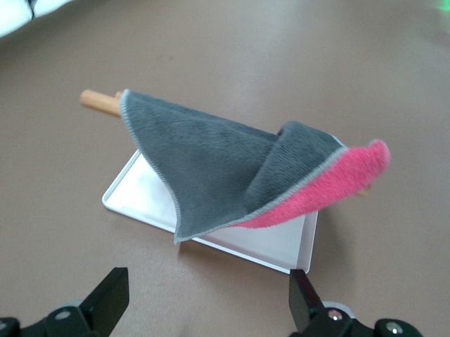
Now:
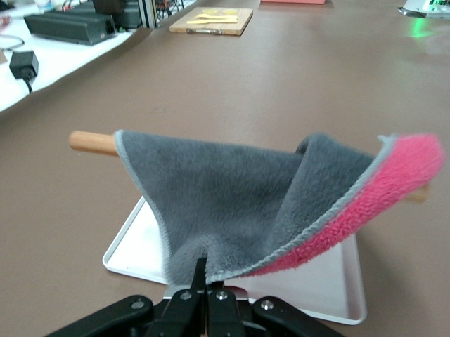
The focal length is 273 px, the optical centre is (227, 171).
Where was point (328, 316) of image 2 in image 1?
[280, 268]
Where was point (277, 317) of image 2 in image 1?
on the gripper
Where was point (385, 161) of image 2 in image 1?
[336, 165]
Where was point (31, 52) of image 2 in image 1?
out of view
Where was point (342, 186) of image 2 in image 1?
[300, 178]
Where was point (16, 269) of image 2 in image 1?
[28, 196]
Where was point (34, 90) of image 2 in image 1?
[36, 15]
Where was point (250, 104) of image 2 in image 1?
[254, 65]
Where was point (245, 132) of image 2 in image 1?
[244, 95]
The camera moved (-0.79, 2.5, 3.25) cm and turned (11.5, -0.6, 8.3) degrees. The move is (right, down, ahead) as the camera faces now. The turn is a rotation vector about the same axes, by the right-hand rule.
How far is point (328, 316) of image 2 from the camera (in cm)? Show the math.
Match in image 1: (280, 268)
Lens distortion: small
Without the rotation = (280, 268) rotated by (-11.5, 0.6, -8.3) degrees = (307, 325)
Disparity in x = 307 − 328 = -21 px
Pixels from centre = 307 − 227 = 80 px
Depth = (focal length × move right − pixels from centre × move ahead) ÷ disparity = (273 × (-0.79) − 80 × 3.25) ÷ (-21) = (-215.67 − 260) ÷ (-21) = -475.67 ÷ (-21) = 22.7 cm
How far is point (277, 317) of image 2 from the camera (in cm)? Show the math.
Match in image 1: it moves with the camera, so can't triangulate
Estimated depth ≈ 10.1 cm
